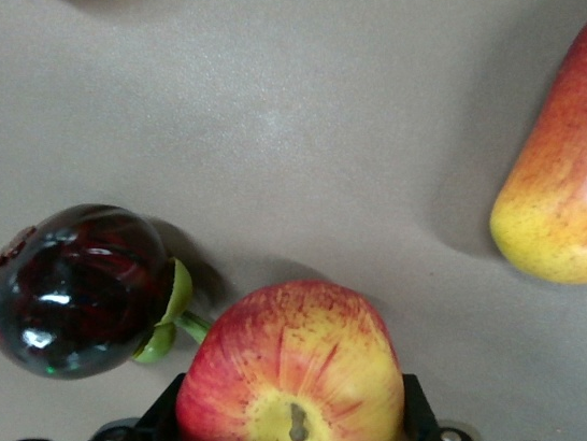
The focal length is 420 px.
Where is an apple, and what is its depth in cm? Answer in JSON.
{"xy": [289, 403], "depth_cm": 11.1}
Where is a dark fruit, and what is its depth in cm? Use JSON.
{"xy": [79, 287], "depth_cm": 12.5}
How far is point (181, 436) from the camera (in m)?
0.124
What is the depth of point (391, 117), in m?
0.166
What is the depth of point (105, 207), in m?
0.144
